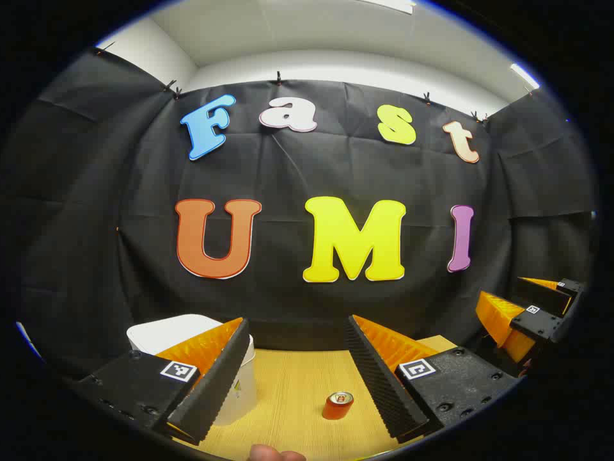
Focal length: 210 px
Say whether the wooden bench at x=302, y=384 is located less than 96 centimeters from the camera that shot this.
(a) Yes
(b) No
a
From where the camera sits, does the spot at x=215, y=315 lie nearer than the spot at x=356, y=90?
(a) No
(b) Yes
b
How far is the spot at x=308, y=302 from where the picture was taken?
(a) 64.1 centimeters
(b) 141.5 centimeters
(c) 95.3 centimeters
a
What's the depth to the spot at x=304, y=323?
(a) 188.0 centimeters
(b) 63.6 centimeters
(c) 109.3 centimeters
b
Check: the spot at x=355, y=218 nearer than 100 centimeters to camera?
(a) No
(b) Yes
b
